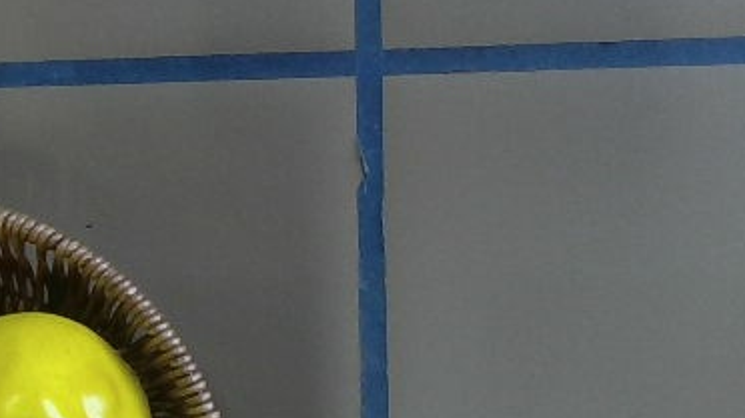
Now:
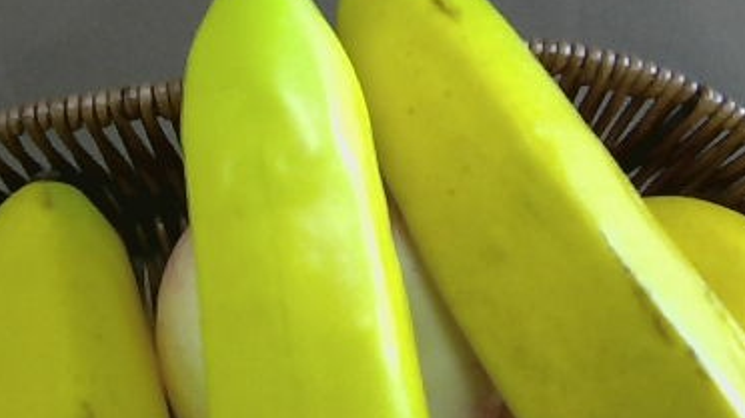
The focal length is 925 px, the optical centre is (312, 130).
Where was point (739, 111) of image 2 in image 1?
[86, 255]
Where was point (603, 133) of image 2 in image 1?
[27, 263]
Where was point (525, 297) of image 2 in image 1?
out of view
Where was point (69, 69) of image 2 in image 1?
out of view
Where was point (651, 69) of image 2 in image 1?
[30, 224]
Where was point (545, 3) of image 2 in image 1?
[45, 163]
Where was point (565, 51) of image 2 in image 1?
out of view
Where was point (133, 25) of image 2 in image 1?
out of view
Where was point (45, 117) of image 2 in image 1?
out of view
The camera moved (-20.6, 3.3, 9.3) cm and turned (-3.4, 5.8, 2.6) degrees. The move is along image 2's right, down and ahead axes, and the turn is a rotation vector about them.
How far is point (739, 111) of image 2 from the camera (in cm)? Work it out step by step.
In image 1: (86, 255)
Lens distortion: small
Without the rotation = (86, 255) rotated by (3.4, -5.8, -2.6) degrees = (-9, 215)
Disparity in x = -9 - 739 = -748 px
Pixels from centre = -9 - 312 = -321 px
Depth = (focal length * move right - pixels from centre * move ahead) / disparity = (925 * (-20.6) - (-321) * 9.3) / (-748) = (-19055 - (-2985.3)) / (-748) = -16069.7 / (-748) = 21.5 cm
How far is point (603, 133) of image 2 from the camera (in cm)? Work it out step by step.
In image 1: (27, 263)
Lens distortion: small
Without the rotation = (27, 263) rotated by (3.4, -5.8, -2.6) degrees = (-71, 227)
Disparity in x = -71 - 603 = -674 px
Pixels from centre = -71 - 312 = -383 px
Depth = (focal length * move right - pixels from centre * move ahead) / disparity = (925 * (-20.6) - (-383) * 9.3) / (-674) = (-19055 - (-3561.9)) / (-674) = -15493.1 / (-674) = 23.0 cm
